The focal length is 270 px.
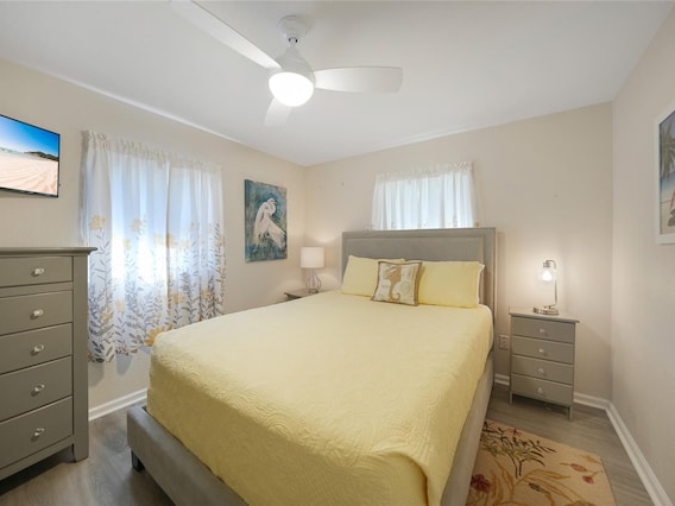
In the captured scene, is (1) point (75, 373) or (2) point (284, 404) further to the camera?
(1) point (75, 373)

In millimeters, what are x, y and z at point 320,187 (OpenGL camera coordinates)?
(-238, 947, -3860)

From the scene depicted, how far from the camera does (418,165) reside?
9.85 ft

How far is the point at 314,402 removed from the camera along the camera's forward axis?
912 mm

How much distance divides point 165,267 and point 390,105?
7.90ft

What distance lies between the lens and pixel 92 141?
203 cm

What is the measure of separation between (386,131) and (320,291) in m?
2.22

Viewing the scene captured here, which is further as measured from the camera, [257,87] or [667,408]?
[257,87]

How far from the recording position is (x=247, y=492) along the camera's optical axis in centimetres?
94

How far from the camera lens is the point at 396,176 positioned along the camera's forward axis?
3.12 metres

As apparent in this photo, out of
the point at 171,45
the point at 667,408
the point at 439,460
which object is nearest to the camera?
the point at 439,460

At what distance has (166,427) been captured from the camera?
1355mm

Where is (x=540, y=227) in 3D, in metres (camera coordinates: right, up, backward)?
(1.83, 0.23, -2.38)

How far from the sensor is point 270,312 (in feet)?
6.93

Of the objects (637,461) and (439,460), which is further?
(637,461)

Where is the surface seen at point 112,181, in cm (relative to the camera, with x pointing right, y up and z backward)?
(-174, 56, -212)

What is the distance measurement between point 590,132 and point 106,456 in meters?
4.20

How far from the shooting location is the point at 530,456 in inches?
64.1

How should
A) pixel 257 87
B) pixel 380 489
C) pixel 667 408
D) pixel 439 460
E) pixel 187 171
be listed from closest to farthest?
pixel 380 489
pixel 439 460
pixel 667 408
pixel 257 87
pixel 187 171

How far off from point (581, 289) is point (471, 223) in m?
1.03

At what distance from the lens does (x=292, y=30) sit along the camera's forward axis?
1.43 meters

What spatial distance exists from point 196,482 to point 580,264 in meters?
2.95

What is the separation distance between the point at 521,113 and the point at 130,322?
375cm
